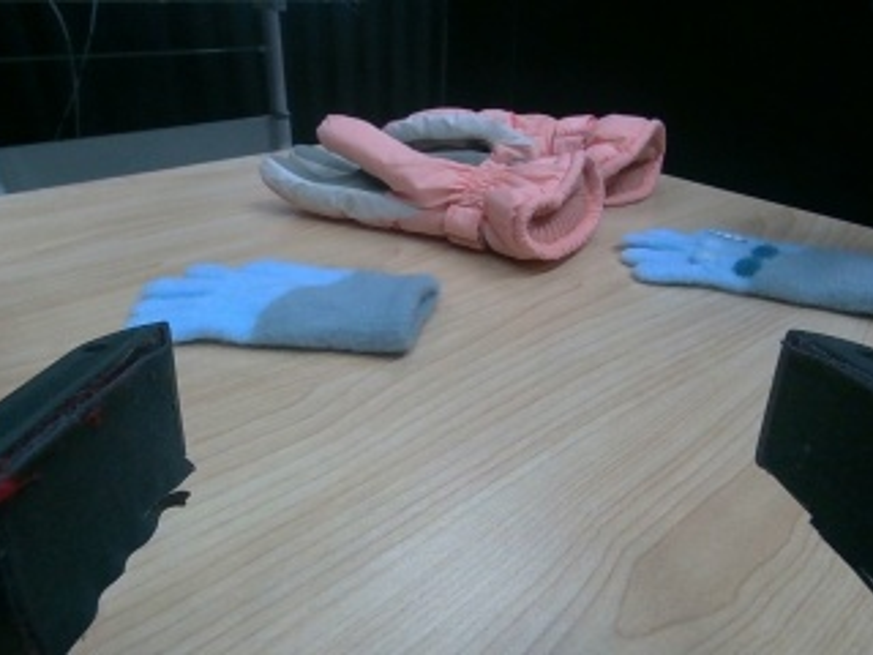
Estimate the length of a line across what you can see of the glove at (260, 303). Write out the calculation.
Actual size ≈ 13.5 cm
Edge pixels: (144, 297), (430, 312)
Size in the image = √((430 − 144)² + (312 − 297)²) = 286 px
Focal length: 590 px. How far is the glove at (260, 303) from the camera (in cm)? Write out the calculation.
Depth = focal length × actual size / size in the image = 590 × 13.5 / 286 = 27.8 cm
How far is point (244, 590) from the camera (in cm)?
14.9
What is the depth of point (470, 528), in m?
0.167
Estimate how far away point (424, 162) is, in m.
0.340
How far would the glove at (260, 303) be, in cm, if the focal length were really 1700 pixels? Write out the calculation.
Depth = focal length × actual size / size in the image = 1700 × 13.5 / 286 = 80.2 cm
